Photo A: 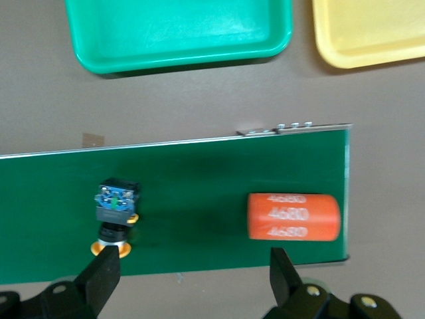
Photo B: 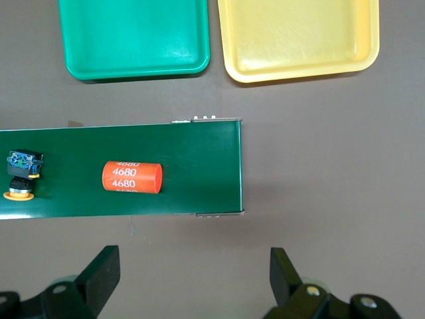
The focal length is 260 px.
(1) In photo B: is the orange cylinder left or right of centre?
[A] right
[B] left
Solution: B
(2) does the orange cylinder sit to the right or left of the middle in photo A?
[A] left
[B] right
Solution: B
